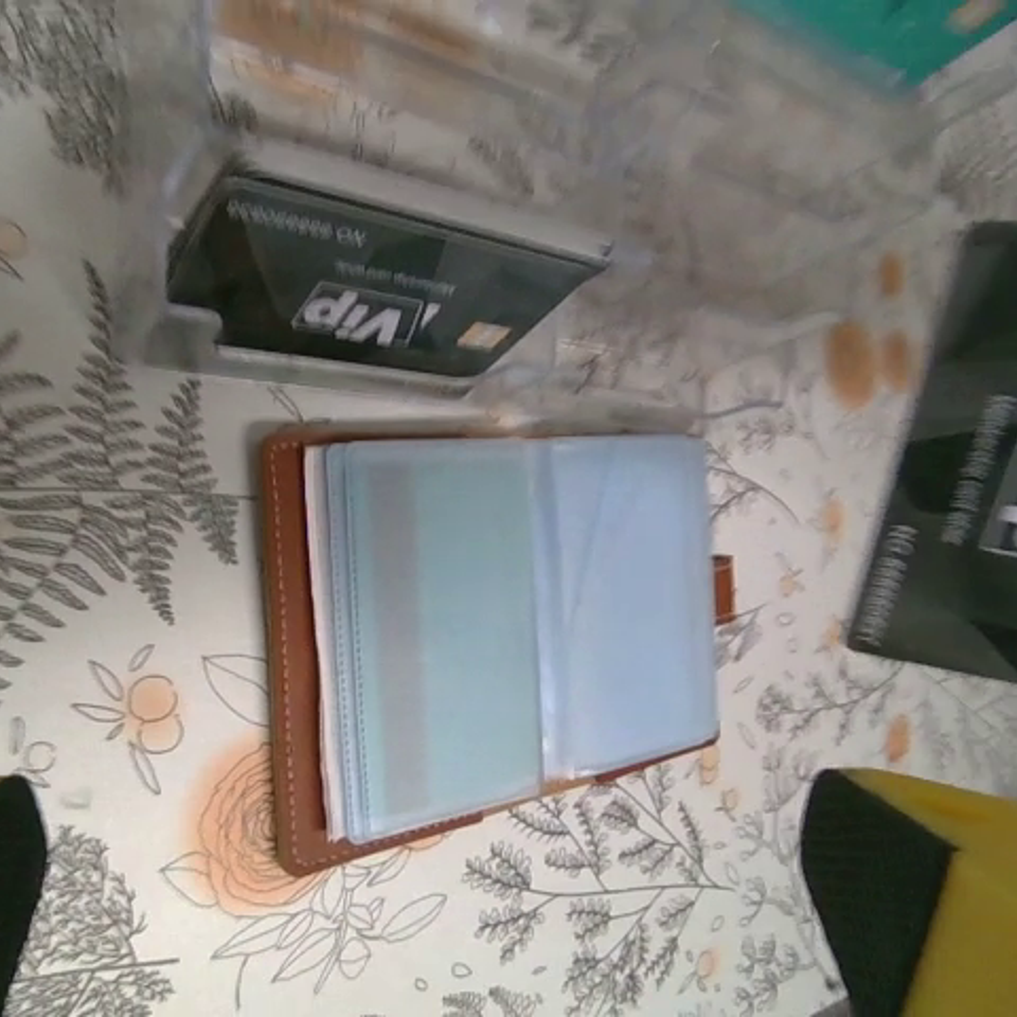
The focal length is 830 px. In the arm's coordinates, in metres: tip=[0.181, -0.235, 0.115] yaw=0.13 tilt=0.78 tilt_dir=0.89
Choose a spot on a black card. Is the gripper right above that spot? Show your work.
Black card: pixel (988, 530)
Where the gripper would land: (144, 695)
Gap right in the image ≈ 0.118 m
Gap up in the image ≈ 0.032 m
Image right, in the arm's axes = (cos(yaw), sin(yaw)) = (cos(0.13), sin(0.13)) = (0.992, 0.130)
Image up, in the arm's axes = (-sin(yaw), cos(yaw)) = (-0.130, 0.992)
Move = gap right * image right + gap up * image up = 0.118 * (0.992, 0.130) + 0.032 * (-0.130, 0.992) = (0.113, 0.047) m
Target = tip + move = (0.181, -0.235) + (0.113, 0.047) = (0.294, -0.188) m
Distance to move = sqrt(0.113^2 + 0.047^2) = 0.122 m
Lined up (within 0.02 m)? 0.122 >= 0.02, so no
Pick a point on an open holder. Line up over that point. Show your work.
Open holder: pixel (284, 636)
Where the gripper would land: (144, 695)
Gap right in the image ≈ 0.030 m
Gap up in the image ≈ 0.011 m
Image right, in the arm's axes = (cos(yaw), sin(yaw)) = (cos(0.13), sin(0.13)) = (0.992, 0.130)
Image up, in the arm's axes = (-sin(yaw), cos(yaw)) = (-0.130, 0.992)
Move = gap right * image right + gap up * image up = 0.030 * (0.992, 0.130) + 0.011 * (-0.130, 0.992) = (0.028, 0.015) m
Target = tip + move = (0.181, -0.235) + (0.028, 0.015) = (0.209, -0.220) m
Distance to move = sqrt(0.028^2 + 0.015^2) = 0.032 m
Lined up before the move (within 0.02 m)? 0.032 >= 0.02, so no
